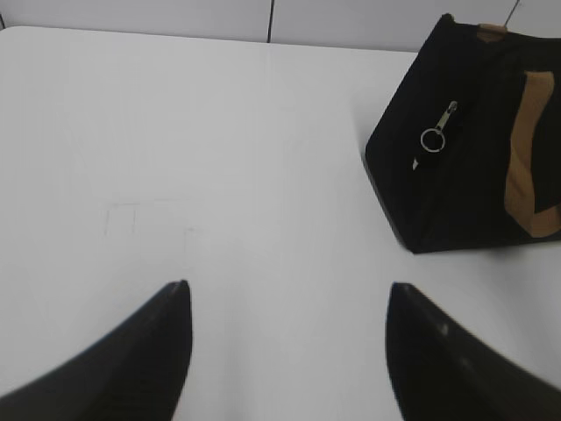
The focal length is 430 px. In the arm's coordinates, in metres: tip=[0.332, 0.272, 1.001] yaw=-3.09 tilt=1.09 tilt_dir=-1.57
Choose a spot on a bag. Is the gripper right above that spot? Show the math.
Bag: pixel (456, 184)
Where the gripper would land: below the picture
Error right in the picture ≈ 0.153 m
Error up in the picture ≈ 0.190 m
Picture right, in the arm's axes = (cos(yaw), sin(yaw)) = (cos(-3.09), sin(-3.09)) = (-0.999, -0.052)
Picture up, in the arm's axes = (-sin(yaw), cos(yaw)) = (0.052, -0.999)
Move = error right * picture right + error up * picture up = 0.153 * (-0.999, -0.052) + 0.190 * (0.052, -0.999) = (-0.143, -0.198) m
Goal = tip + move = (0.332, 0.272) + (-0.143, -0.198) = (0.189, 0.074) m
Distance to move = sqrt((-0.143)^2 + (-0.198)^2) = 0.244 m
Lined up (within 0.02 m)? 0.244 >= 0.02, so no
